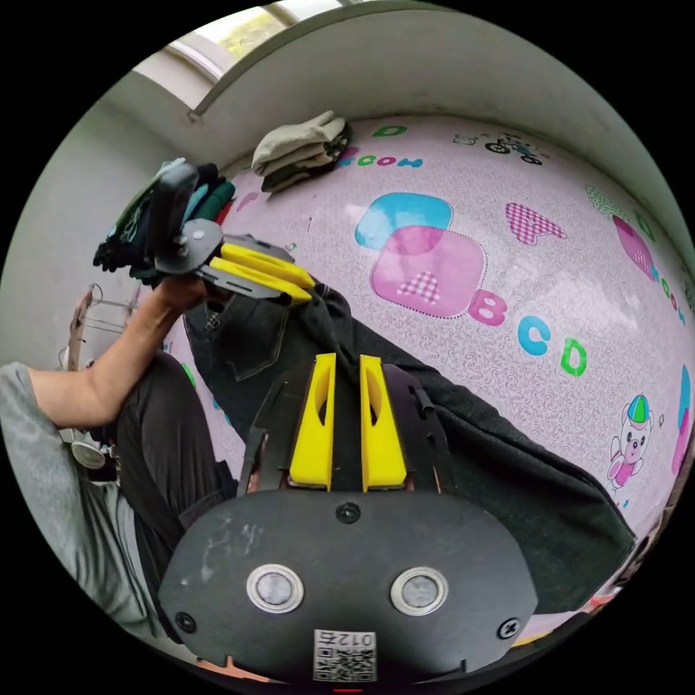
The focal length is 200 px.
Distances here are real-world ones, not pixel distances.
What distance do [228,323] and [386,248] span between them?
1.128 ft

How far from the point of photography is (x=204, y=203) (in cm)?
52.0

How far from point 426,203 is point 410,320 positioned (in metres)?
0.24

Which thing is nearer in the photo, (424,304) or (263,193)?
(424,304)

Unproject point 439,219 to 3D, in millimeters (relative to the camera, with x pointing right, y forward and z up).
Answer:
(154, 288, 231)

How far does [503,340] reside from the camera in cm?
22.0

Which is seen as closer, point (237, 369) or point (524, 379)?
point (524, 379)

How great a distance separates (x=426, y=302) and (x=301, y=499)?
0.908 feet

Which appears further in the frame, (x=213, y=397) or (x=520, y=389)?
(x=213, y=397)

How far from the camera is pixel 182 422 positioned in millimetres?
311

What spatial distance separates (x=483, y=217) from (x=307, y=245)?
13.42 inches

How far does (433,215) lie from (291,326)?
31.3 centimetres

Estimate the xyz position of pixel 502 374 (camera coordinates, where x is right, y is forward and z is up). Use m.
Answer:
(0.190, 0.214, -0.025)

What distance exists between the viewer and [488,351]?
0.23 m

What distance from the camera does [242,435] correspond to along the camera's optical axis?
1.032 feet

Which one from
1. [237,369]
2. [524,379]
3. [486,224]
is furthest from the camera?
[237,369]

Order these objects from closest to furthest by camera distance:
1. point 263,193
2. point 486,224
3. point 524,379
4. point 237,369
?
point 524,379 → point 486,224 → point 237,369 → point 263,193

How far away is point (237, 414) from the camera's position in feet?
1.07

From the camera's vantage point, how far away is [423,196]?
30.9cm

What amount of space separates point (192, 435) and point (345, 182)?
0.67m

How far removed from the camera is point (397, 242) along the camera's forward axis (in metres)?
0.31

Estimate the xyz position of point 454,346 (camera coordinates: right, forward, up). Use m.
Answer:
(0.135, 0.245, 0.010)

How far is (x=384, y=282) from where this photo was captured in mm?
301
